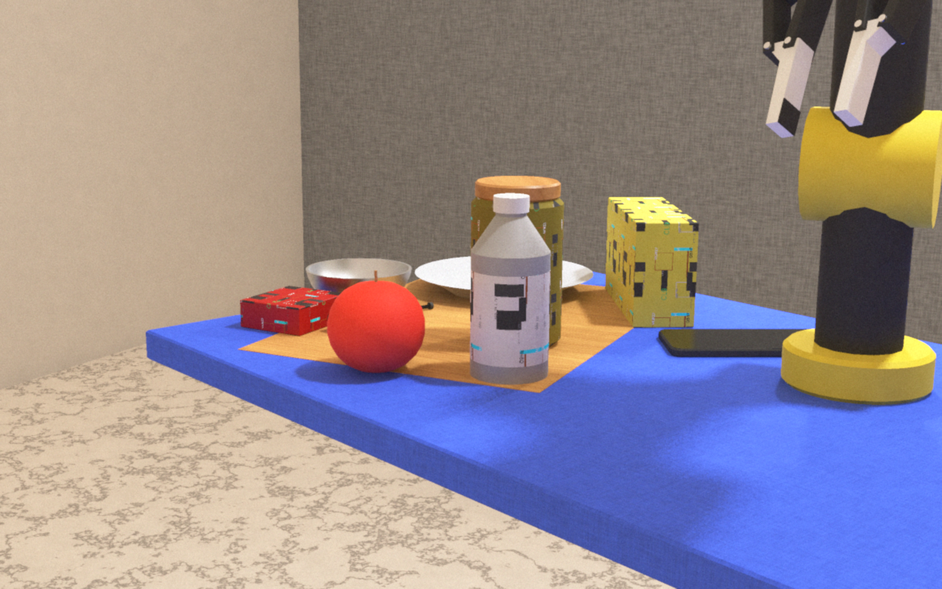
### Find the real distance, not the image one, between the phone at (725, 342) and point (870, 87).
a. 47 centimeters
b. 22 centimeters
a.

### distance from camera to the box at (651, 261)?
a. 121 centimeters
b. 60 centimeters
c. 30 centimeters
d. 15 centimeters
a.

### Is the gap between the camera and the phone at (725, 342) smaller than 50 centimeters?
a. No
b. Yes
a.

